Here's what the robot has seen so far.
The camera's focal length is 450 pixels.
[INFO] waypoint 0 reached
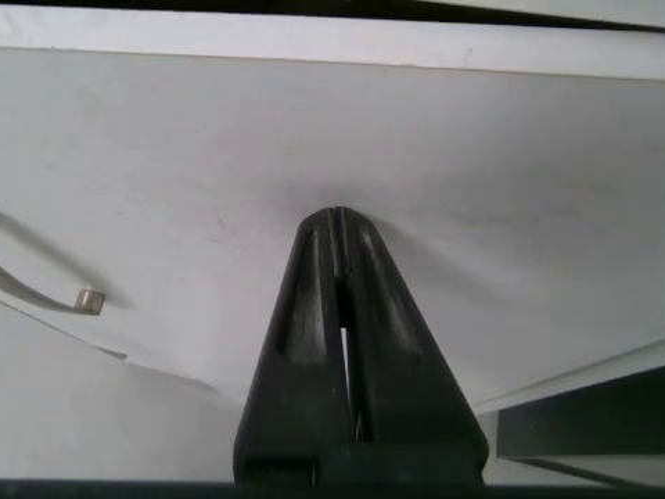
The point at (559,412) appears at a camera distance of 0.63 metres.
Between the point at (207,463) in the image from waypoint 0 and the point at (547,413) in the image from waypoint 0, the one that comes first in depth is the point at (547,413) in the image from waypoint 0.
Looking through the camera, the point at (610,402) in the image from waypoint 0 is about 0.52 metres away.
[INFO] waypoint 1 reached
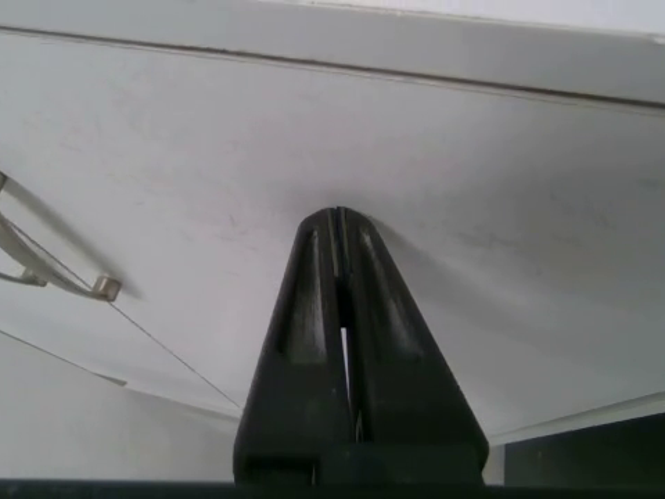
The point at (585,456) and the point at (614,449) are 0.07 metres apart.
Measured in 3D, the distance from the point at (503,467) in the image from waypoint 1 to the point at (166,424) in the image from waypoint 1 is 0.61 metres.
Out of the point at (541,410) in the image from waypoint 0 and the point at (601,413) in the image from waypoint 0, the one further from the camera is the point at (541,410) in the image from waypoint 0.
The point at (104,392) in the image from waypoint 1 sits 0.81 metres from the camera.
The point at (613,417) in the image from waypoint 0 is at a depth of 0.51 metres.
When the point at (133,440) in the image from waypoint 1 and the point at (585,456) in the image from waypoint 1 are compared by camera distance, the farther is the point at (133,440) in the image from waypoint 1.
